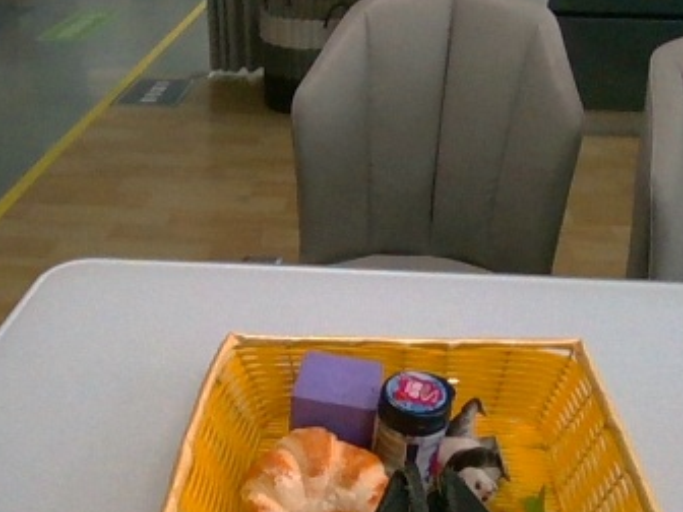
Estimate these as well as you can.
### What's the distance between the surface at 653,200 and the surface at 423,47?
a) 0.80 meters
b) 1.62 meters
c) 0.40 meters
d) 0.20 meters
c

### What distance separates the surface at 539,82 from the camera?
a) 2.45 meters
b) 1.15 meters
b

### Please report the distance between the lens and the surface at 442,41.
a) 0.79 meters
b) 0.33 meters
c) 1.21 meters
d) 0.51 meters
c

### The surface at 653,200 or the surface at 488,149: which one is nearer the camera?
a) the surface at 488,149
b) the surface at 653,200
b

